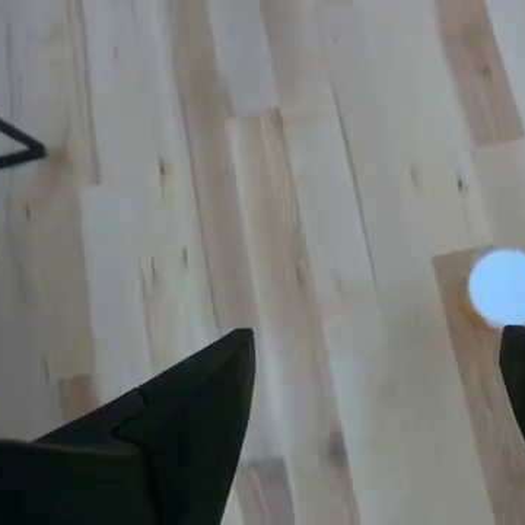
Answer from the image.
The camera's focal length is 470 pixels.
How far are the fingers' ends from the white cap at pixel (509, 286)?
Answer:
18.5 centimeters
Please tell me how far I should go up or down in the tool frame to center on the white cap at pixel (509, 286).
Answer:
4.7 centimeters down
